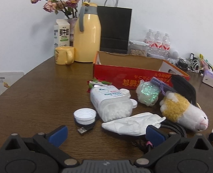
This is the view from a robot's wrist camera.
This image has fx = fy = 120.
From this vantage point, how far off is the spot at pixel (x=144, y=16)?
(1) 17.3 inches
(2) 28.3 inches
2
From this vantage point, how far off is the yellow thermos located at (x=87, y=35)?
(1) 34.9 inches
(2) 21.4 inches
2
From this vantage point, how far off is the white cloth located at (x=132, y=124)?
(1) 7.1 inches
(2) 13.0 inches
(3) 3.9 inches
(4) 2.1 inches
1
From this vantage point, how far off is the spot at pixel (x=2, y=81)?
(1) 63.5 inches
(2) 10.6 inches
(3) 34.9 inches
(4) 19.2 inches
3
From this vantage point, how far off is the spot at pixel (x=80, y=68)?
(1) 42.1 inches
(2) 20.2 inches
2
From this vantage point, how far off is the spot at pixel (x=140, y=98)?
(1) 22.4 inches
(2) 44.6 inches
(3) 11.2 inches
(4) 5.7 inches
3
